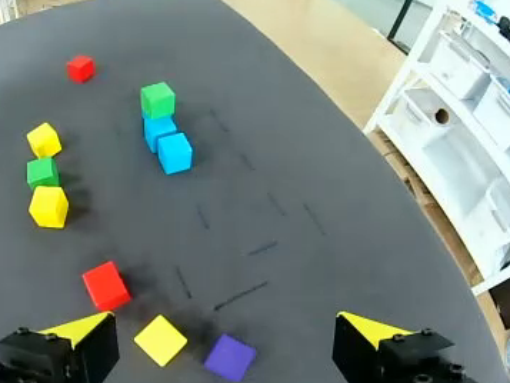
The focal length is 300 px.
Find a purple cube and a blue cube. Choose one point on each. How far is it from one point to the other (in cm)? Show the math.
Purple cube: pixel (232, 356), depth ≈ 21.5 cm
Blue cube: pixel (175, 149), depth ≈ 31.3 cm
Difference in the image plane ≈ 18.9 cm
Depth difference = 31.3 - 21.5 = 9.8 cm
Distance = √(difference in the image plane² + depth difference²) = √(18.9² + 9.8²) = 21.3 cm
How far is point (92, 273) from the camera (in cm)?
22.8
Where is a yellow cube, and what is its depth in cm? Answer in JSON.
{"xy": [159, 339], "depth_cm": 21.2}
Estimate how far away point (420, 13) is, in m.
2.402
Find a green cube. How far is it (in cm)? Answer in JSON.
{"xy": [159, 99], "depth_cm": 31.0}
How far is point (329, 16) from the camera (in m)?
2.588
